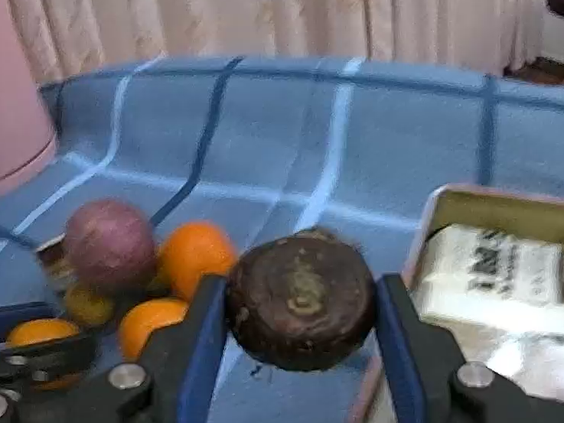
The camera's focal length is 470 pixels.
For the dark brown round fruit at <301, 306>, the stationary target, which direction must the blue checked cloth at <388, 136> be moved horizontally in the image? left
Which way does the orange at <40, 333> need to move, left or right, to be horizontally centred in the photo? right
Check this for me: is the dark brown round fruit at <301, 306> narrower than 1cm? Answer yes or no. no
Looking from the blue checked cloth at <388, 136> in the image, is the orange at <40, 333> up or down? down
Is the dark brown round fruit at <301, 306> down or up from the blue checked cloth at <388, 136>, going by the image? down
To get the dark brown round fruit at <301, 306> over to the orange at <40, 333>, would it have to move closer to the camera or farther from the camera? farther
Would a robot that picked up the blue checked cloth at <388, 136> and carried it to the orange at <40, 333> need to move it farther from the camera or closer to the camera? closer
